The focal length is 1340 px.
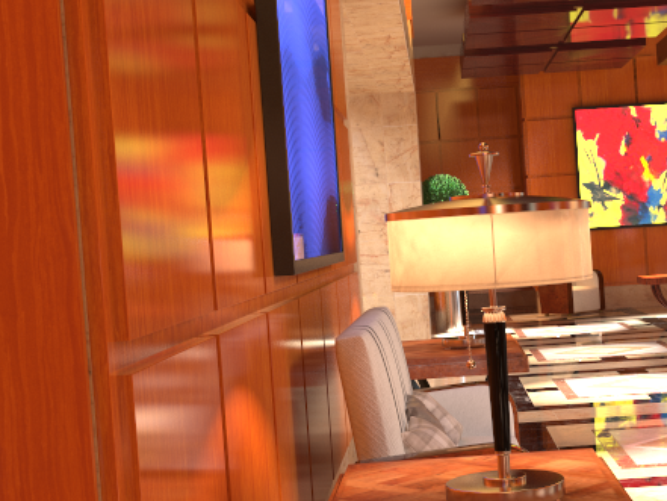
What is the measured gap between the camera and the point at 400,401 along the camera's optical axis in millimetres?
4423

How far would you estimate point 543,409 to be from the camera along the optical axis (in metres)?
8.87

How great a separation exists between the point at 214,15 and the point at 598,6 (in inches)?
409

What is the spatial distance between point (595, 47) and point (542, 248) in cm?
1347

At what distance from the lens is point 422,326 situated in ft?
46.7

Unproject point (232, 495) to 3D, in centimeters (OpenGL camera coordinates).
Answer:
(-21, -52, -284)

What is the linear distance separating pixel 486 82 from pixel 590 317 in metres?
5.16

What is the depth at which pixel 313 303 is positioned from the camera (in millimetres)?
4898

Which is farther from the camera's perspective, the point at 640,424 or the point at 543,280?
the point at 640,424

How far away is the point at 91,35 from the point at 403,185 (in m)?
12.3

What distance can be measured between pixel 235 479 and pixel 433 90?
729 inches

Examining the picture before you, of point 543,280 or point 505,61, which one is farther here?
point 505,61

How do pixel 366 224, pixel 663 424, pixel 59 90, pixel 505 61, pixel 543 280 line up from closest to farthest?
1. pixel 59 90
2. pixel 543 280
3. pixel 663 424
4. pixel 366 224
5. pixel 505 61

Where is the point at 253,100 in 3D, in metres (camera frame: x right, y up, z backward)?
(-0.21, 0.40, -3.62)

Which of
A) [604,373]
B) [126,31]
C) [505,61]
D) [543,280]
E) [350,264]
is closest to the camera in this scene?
[126,31]

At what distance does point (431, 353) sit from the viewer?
6.91 meters

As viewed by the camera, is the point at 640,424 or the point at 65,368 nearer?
the point at 65,368

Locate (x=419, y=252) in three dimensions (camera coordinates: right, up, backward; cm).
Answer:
(18, 0, -281)

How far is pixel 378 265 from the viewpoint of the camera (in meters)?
14.3

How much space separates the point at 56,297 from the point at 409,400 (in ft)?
9.77

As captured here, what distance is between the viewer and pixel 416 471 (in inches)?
137

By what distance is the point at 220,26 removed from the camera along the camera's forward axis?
3.14 metres

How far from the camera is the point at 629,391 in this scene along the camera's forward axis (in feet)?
31.1
